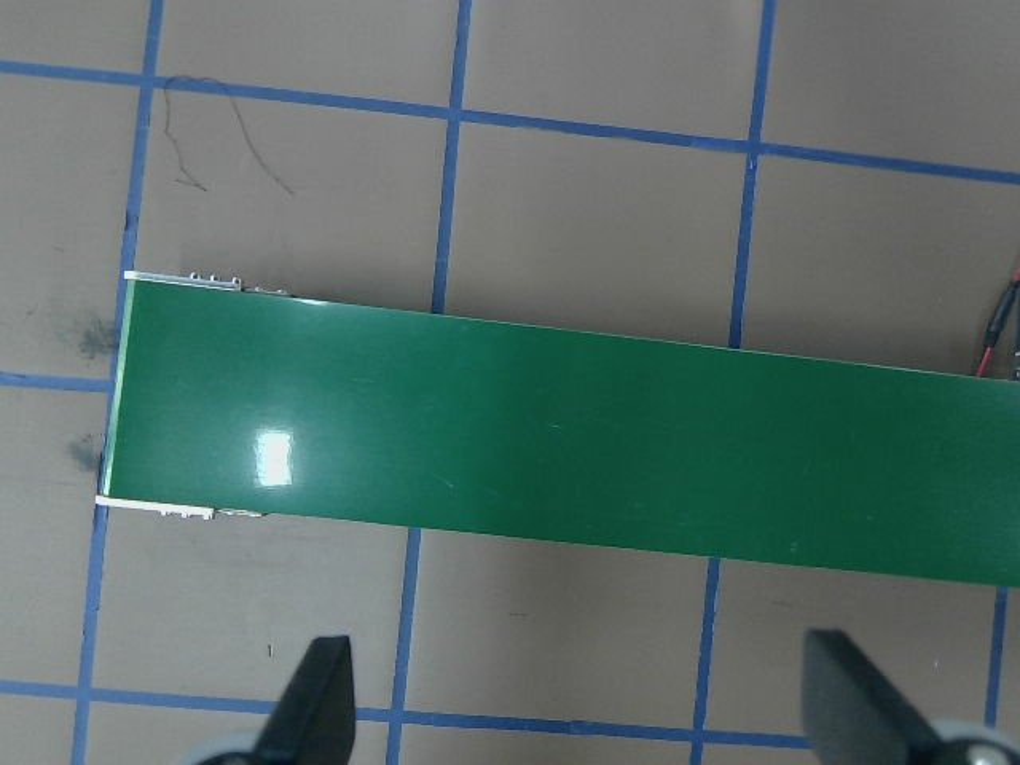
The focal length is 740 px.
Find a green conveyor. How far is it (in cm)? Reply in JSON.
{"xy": [557, 448], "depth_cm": 51.7}
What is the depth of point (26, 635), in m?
0.56
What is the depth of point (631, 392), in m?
0.52
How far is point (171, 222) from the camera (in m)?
0.58
